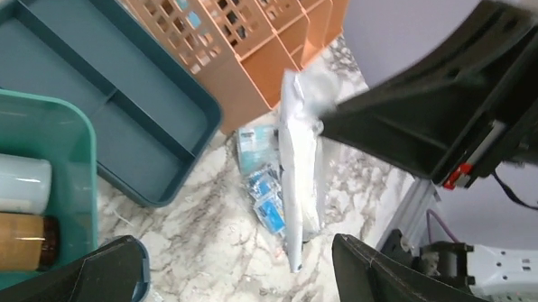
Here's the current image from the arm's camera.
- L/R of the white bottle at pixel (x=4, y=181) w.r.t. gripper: Left
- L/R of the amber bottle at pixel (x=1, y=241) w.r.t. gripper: Left
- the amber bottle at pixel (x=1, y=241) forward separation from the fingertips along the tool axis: 2.1 in
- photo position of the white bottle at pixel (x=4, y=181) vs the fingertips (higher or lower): Higher
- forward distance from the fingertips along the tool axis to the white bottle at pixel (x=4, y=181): 3.6 in
